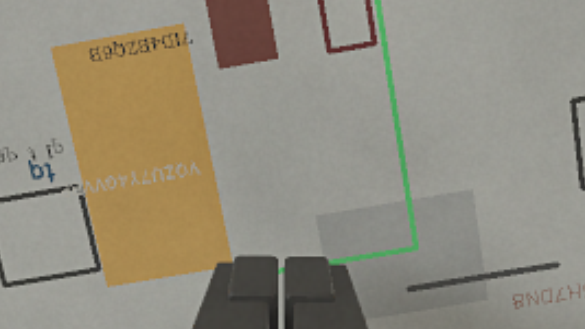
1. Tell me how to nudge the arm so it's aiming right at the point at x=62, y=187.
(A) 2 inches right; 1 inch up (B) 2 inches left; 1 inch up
(B) 2 inches left; 1 inch up
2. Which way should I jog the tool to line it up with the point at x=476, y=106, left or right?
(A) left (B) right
(B) right
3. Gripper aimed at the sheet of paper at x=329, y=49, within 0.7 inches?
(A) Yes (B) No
(B) No
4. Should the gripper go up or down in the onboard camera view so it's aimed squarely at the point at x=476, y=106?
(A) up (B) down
(A) up
